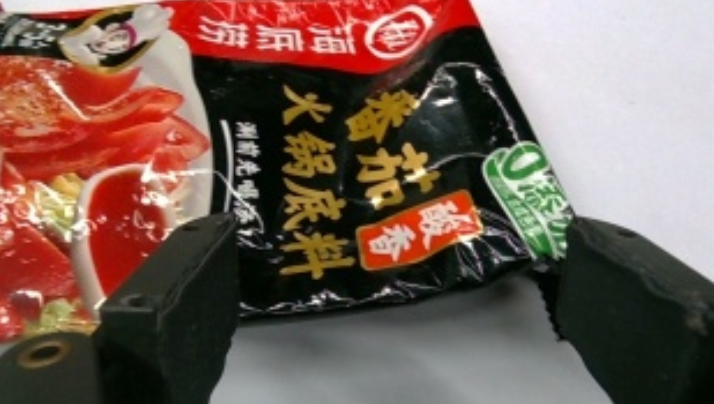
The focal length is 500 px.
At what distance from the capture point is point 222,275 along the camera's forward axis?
8.5 cm

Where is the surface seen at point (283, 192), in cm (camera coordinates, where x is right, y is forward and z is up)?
(-2.2, 14.7, 0.3)

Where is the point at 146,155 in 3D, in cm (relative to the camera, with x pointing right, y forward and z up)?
(-6.0, 14.2, 1.3)

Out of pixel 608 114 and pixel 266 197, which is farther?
pixel 608 114

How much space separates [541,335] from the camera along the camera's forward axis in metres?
0.143

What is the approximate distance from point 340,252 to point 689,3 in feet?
0.773

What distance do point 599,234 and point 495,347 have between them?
0.065 metres

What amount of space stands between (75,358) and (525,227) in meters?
0.100

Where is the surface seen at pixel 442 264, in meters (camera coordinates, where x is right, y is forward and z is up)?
(0.021, 0.124, -0.015)

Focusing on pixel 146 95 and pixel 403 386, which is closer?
pixel 403 386

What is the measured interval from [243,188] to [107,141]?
0.144ft

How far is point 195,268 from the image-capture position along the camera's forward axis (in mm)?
75

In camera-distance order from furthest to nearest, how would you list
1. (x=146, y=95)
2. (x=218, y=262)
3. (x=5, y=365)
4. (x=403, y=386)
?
(x=146, y=95) > (x=403, y=386) > (x=218, y=262) > (x=5, y=365)

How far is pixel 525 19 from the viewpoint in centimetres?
24.5

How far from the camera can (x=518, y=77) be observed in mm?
218

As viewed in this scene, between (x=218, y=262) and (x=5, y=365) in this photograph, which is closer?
(x=5, y=365)

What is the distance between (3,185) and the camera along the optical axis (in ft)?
0.435

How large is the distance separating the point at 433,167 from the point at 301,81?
2.36 inches

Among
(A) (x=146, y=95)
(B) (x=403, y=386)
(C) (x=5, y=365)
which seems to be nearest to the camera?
(C) (x=5, y=365)

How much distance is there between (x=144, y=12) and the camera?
0.625 ft

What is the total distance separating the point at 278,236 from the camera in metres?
0.137

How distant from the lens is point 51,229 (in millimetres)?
126
